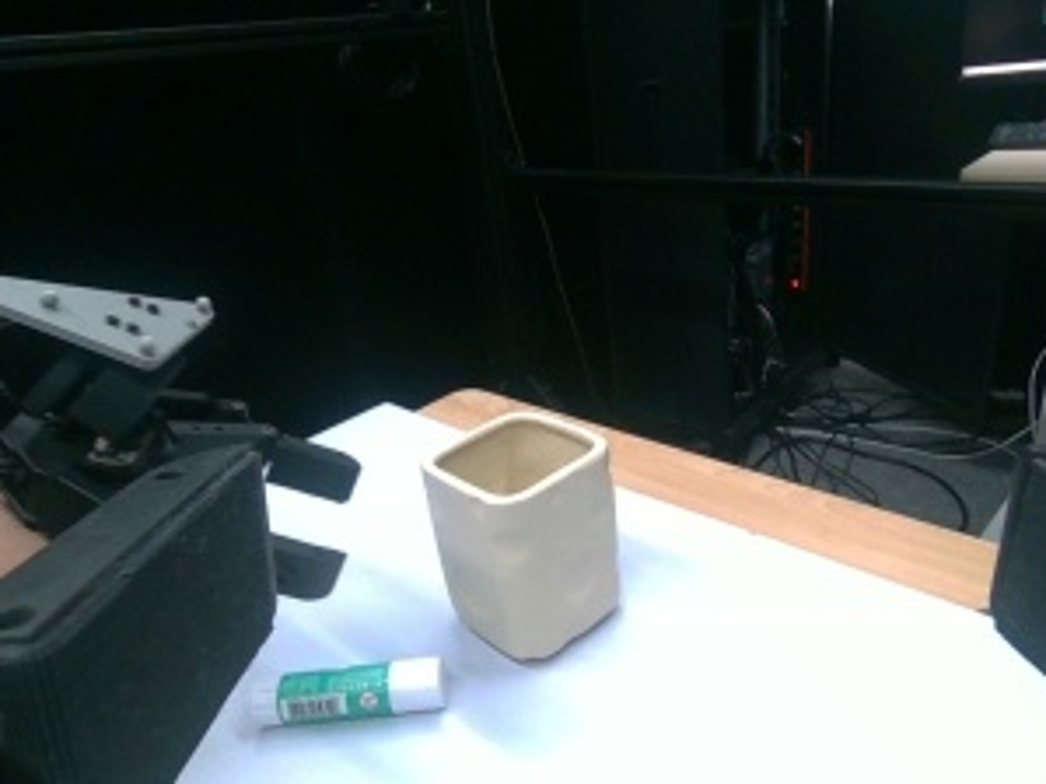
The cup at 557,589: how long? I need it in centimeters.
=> 13.5 cm
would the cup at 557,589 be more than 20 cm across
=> no
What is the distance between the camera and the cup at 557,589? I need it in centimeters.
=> 39.3 cm
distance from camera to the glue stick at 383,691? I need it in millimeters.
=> 377 mm
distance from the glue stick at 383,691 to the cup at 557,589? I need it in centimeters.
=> 10.0 cm
